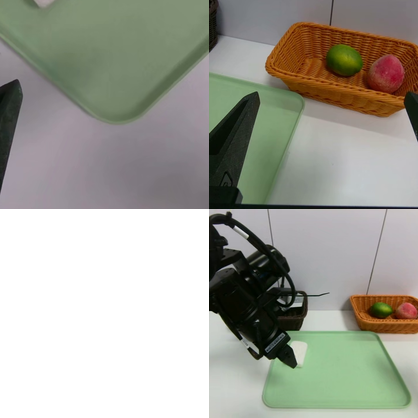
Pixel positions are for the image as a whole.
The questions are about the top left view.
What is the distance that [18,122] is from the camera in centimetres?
26.6

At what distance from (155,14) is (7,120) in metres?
0.17

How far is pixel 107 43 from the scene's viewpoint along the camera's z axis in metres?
0.24

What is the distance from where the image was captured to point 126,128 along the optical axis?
0.894ft

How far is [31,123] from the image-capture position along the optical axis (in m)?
0.27

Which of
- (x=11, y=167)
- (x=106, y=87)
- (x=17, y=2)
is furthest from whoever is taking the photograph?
(x=11, y=167)

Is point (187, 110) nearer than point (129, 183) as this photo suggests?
Yes

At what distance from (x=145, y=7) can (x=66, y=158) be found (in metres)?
0.16

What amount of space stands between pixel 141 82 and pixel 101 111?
45 millimetres

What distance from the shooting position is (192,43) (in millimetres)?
246

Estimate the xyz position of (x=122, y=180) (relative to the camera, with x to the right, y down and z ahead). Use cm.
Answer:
(1.9, 7.7, 29.3)

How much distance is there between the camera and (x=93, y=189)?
0.29 m

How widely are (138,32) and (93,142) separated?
110 mm

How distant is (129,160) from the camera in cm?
28.5

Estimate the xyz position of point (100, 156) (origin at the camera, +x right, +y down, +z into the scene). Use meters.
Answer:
(-0.004, 0.051, 0.282)

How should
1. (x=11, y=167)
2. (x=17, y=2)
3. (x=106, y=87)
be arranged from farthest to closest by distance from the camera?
1. (x=11, y=167)
2. (x=106, y=87)
3. (x=17, y=2)

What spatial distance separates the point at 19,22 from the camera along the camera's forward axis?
0.765ft

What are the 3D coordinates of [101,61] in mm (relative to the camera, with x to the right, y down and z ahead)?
(-3, -37, 248)

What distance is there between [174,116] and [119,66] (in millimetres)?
72

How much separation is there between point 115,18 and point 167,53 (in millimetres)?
53

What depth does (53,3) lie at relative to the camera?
230mm

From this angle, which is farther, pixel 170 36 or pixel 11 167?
pixel 11 167

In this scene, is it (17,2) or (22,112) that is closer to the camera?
(17,2)
